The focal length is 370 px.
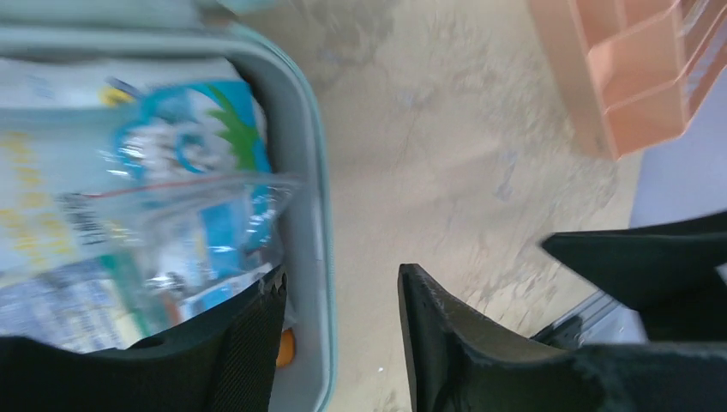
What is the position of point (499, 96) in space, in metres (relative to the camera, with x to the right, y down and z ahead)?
(0.128, -0.111, 0.360)

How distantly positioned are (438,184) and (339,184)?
107mm

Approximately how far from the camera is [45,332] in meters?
0.162

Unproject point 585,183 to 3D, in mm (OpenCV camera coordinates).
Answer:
(301, -37, 508)

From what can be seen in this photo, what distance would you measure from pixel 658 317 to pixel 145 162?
0.931 feet

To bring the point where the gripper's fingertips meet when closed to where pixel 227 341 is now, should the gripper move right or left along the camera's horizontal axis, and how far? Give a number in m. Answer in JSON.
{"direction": "left", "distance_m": 0.024}

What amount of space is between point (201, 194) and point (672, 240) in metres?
0.237

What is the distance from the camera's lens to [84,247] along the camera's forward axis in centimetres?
16.2

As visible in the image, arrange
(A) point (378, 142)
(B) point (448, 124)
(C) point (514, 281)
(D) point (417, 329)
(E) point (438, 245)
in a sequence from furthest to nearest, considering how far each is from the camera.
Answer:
1. (C) point (514, 281)
2. (E) point (438, 245)
3. (B) point (448, 124)
4. (A) point (378, 142)
5. (D) point (417, 329)

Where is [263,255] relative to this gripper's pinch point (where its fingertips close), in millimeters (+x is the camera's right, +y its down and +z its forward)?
(-50, 0, 52)

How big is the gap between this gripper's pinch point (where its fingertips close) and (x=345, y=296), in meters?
0.179

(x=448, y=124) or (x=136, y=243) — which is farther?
(x=448, y=124)

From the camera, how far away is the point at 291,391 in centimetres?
23.4

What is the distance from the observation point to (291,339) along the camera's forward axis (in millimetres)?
241

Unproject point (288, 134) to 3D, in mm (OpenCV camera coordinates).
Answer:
(-40, -38, 184)

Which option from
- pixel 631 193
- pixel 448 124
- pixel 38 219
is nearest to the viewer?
pixel 38 219

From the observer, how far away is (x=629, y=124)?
0.426 meters

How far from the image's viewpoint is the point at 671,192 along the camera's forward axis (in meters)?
0.600

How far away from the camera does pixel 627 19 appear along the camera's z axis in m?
0.332

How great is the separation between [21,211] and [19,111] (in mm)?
40

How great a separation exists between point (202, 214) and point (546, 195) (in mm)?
417

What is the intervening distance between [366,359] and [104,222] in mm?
266

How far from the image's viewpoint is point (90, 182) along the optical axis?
15.3cm

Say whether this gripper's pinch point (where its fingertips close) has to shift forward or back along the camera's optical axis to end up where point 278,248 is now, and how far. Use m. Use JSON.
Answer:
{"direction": "forward", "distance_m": 0.060}

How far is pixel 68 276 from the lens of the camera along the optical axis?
0.535ft

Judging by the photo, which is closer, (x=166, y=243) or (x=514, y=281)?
(x=166, y=243)

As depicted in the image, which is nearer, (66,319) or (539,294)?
(66,319)
